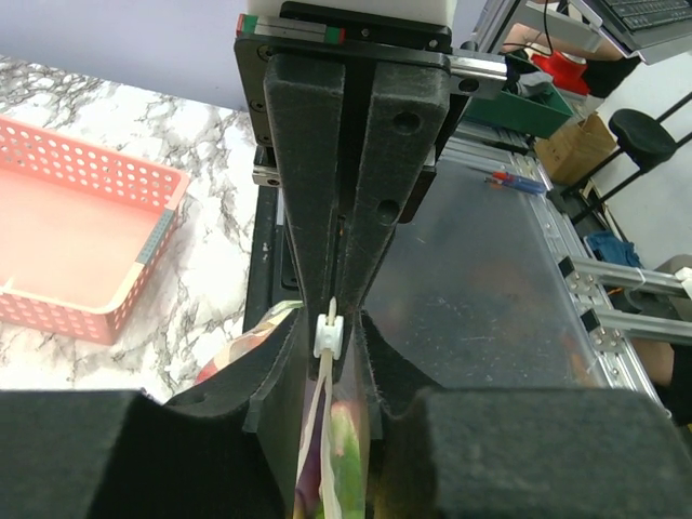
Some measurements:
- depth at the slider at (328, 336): 0.161m
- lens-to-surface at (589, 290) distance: 0.748m
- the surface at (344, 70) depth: 0.115m
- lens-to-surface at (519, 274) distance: 0.721m
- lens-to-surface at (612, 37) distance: 0.509m
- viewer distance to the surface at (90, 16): 0.645m
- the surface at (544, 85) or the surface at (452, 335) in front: the surface at (452, 335)
